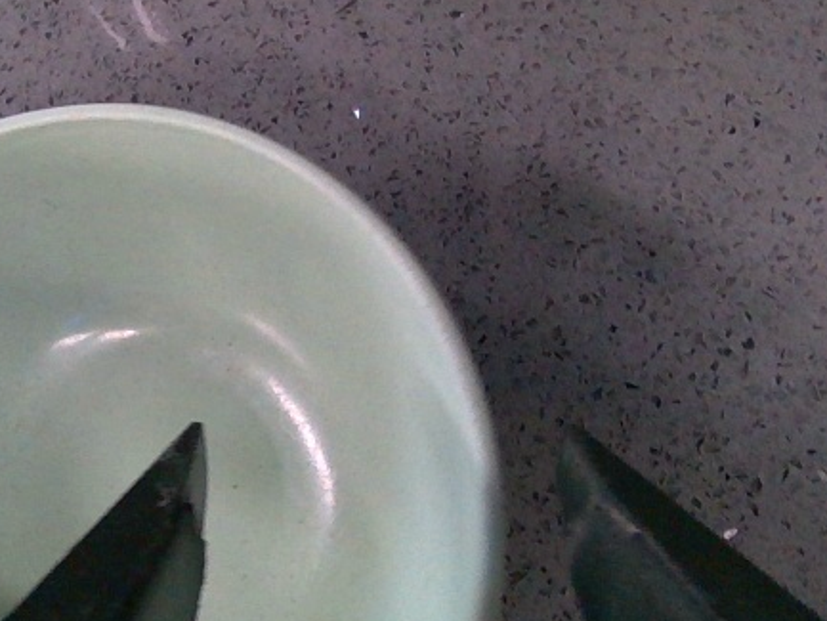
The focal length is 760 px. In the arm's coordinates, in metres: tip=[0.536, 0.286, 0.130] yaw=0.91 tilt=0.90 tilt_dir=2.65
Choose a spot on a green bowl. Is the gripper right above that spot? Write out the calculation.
Green bowl: at (69, 283)
Where the gripper would land: (412, 492)
Offset right in the image: about -0.067 m
Offset up in the image: about 0.039 m
Image right, in the arm's axes = (cos(yaw), sin(yaw)) = (cos(0.91), sin(0.91)) = (0.614, 0.790)
Image up, in the arm's axes = (-sin(yaw), cos(yaw)) = (-0.790, 0.614)
Move = offset right * image right + offset up * image up = -0.067 * (0.614, 0.790) + 0.039 * (-0.790, 0.614) = (-0.072, -0.029) m
Goal = tip + move = (0.536, 0.286) + (-0.072, -0.029) = (0.464, 0.257) m
Length of the move = sqrt((-0.072)^2 + (-0.029)^2) = 0.078 m
Lined up (within 0.02 m)? 0.078 >= 0.02, so no
